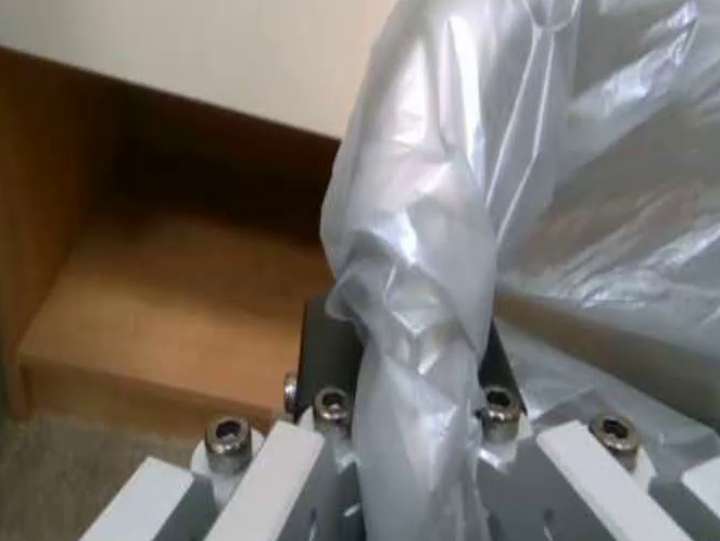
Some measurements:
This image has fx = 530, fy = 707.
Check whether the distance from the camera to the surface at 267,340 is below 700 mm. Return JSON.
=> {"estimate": true}
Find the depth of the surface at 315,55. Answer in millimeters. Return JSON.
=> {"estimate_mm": 297}
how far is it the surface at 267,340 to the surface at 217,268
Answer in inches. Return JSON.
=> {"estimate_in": 3.4}
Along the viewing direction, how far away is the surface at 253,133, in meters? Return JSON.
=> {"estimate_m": 0.628}
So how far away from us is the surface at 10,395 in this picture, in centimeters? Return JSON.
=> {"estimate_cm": 43.6}
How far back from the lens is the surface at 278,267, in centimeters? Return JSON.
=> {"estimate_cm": 55.1}
